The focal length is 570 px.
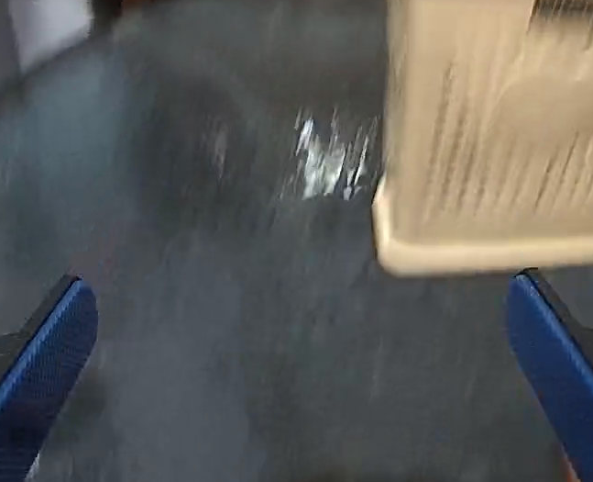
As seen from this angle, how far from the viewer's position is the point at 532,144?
0.228m

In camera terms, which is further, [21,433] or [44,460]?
[44,460]

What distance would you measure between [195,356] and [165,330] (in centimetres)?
2.1

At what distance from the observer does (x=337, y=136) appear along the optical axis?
371mm

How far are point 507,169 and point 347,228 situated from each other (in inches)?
3.94

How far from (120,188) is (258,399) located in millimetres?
166

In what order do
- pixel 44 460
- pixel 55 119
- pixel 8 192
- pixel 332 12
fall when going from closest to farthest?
pixel 44 460 < pixel 8 192 < pixel 55 119 < pixel 332 12

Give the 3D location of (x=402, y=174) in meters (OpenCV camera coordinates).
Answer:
(0.047, -0.029, 0.246)

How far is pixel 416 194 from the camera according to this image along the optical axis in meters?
0.253

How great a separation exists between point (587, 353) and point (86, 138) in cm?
35.9

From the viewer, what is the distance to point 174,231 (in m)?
0.310

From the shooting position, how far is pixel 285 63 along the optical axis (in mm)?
441

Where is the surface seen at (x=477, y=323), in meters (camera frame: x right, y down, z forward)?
(0.087, 0.043, 0.263)

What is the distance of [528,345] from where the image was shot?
10.1cm

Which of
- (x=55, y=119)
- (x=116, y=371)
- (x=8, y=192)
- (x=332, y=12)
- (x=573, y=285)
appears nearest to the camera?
(x=116, y=371)

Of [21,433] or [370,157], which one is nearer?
[21,433]

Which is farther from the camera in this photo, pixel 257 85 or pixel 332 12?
pixel 332 12

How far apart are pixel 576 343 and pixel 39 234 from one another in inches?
11.58

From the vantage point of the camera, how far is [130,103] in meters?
0.402

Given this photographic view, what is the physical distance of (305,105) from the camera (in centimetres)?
39.8

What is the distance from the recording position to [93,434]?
0.732ft

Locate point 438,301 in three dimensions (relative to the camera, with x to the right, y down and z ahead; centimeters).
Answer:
(7.0, 3.2, 27.3)

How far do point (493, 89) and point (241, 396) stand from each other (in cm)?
16.5
